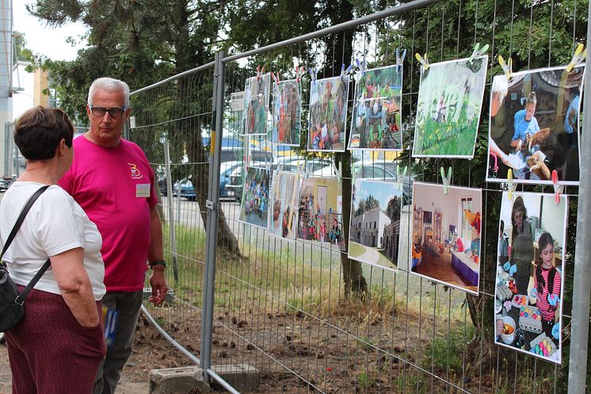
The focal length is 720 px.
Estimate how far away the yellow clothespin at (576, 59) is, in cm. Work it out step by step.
Endpoints: (582, 43), (567, 72)
True span ≈ 10.4 cm
Span in pixels = √((582 - 567)² + (72 - 43)²) = 33 px
Distance = focal length × true span / span in pixels = 720 × 10.4 / 33 = 226.9 cm
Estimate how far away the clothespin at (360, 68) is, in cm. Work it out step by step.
Endpoints: (363, 57), (364, 75)
True span ≈ 8.6 cm
Span in pixels = √((364 - 363)² + (75 - 57)²) = 18 px
Distance = focal length × true span / span in pixels = 720 × 8.6 / 18 = 344.0 cm
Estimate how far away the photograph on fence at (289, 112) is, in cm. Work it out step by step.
Endpoints: (287, 80), (286, 145)
True span ≈ 38.3 cm
Span in pixels = √((287 - 286)² + (145 - 80)²) = 65 px
Distance = focal length × true span / span in pixels = 720 × 38.3 / 65 = 424.2 cm
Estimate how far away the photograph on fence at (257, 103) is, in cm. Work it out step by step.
Endpoints: (258, 75), (254, 135)
True span ≈ 38.4 cm
Span in pixels = √((258 - 254)² + (135 - 75)²) = 60 px
Distance = focal length × true span / span in pixels = 720 × 38.4 / 60 = 460.8 cm
